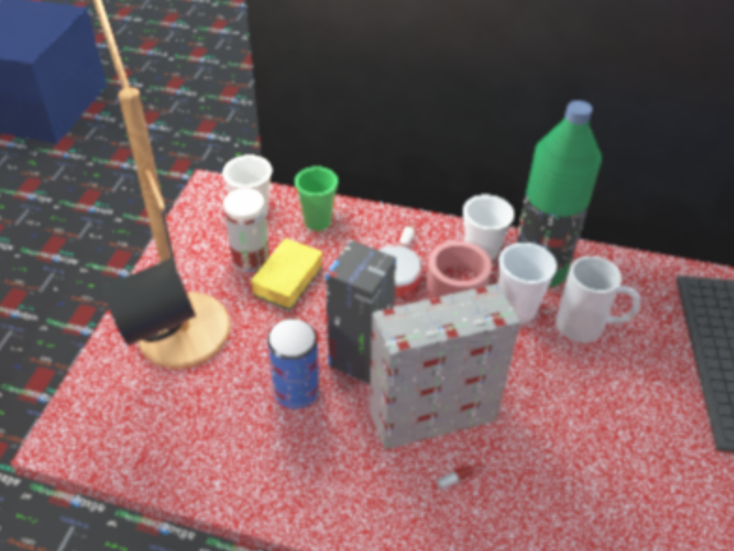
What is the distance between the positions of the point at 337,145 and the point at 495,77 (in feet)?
1.29

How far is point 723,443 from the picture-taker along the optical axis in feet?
3.52

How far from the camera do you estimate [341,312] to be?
3.427ft

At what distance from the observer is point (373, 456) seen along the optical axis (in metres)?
1.06

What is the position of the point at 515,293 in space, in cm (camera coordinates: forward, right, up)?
(115.6, 21.2, -2.4)

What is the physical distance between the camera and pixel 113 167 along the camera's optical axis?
9.114ft

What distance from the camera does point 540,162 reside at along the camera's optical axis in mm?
1110

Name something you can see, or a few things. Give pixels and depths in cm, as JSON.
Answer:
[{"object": "cup", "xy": [487, 216], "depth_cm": 130.1}, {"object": "mug", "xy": [588, 304], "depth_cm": 113.2}, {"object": "sponge", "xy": [287, 274], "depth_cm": 122.2}]

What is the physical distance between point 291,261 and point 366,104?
543 mm

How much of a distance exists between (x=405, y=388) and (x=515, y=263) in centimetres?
32.8

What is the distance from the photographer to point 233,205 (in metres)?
1.19

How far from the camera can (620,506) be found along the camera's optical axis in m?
1.02

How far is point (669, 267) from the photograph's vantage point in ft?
4.26

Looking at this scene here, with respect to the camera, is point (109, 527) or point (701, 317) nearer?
point (701, 317)

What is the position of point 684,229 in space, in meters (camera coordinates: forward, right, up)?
(1.685, 0.652, 0.097)

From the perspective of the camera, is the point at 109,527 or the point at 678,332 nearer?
the point at 678,332

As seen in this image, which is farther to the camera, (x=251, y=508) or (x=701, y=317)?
(x=701, y=317)

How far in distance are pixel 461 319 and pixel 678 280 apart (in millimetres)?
492
